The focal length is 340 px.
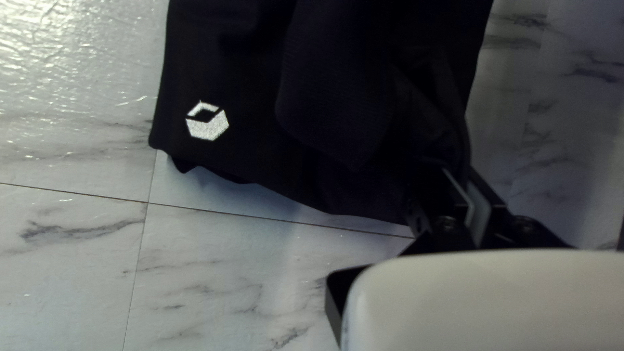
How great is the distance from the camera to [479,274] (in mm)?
75

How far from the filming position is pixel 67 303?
225mm

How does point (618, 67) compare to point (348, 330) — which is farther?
point (618, 67)

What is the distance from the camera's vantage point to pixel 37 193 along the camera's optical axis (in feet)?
0.704

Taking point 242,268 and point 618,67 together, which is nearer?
point 242,268

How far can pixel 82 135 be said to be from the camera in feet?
0.717

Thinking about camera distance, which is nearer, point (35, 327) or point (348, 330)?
point (348, 330)

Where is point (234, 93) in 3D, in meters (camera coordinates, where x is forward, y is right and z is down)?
(0.185, -0.036, -0.046)

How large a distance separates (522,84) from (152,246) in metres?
0.339

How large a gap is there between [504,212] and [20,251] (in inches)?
10.53

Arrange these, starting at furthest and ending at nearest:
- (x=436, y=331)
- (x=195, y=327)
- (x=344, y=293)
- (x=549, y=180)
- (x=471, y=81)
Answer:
1. (x=549, y=180)
2. (x=471, y=81)
3. (x=195, y=327)
4. (x=344, y=293)
5. (x=436, y=331)

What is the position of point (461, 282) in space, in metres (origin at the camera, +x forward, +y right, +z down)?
(0.073, 0.034, 0.022)

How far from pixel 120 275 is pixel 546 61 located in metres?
0.399

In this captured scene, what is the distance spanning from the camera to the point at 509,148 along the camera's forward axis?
0.313 meters

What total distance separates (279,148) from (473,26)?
19.5cm

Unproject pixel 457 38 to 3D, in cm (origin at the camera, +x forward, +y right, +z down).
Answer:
(26.5, 12.0, -10.7)

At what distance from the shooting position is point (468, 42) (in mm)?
267

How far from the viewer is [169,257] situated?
0.787 ft

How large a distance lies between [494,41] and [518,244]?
0.255m

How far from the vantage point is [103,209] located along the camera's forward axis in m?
0.226

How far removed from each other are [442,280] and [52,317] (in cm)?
25.3

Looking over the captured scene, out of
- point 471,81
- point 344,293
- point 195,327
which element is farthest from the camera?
point 471,81

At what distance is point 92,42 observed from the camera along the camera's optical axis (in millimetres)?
215
